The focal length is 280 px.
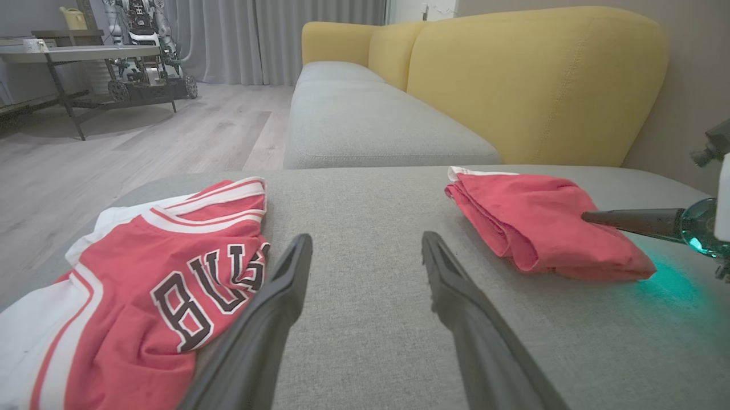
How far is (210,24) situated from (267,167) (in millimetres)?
2660

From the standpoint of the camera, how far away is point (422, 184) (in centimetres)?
41.2

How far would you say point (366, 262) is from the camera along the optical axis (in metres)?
0.267

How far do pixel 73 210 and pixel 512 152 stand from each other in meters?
1.441

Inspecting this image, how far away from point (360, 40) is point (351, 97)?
1724 millimetres

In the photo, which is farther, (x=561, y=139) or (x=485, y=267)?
(x=561, y=139)

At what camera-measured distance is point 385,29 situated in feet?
6.569

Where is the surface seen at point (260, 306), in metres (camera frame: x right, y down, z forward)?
(-0.025, 0.027, 0.069)

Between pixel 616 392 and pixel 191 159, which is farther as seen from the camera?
pixel 191 159

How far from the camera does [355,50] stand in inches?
96.67

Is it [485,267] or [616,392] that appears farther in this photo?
[485,267]

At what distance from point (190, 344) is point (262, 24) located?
11.772 ft

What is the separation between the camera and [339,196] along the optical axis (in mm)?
372

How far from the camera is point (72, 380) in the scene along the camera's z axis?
13.9 centimetres

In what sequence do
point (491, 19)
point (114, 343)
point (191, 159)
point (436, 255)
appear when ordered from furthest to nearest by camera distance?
point (191, 159)
point (491, 19)
point (114, 343)
point (436, 255)

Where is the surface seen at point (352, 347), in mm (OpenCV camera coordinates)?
(-7, 108, 200)

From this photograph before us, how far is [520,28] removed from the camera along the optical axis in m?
0.717

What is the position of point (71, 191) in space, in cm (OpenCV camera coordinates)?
(-114.2, -2.5, 105.0)

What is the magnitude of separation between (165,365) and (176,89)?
2.836 m

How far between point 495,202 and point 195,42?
148.65 inches

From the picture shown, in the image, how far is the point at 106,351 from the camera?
15.3 centimetres

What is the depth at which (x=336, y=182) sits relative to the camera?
413 millimetres

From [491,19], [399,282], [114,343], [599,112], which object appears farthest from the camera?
[491,19]
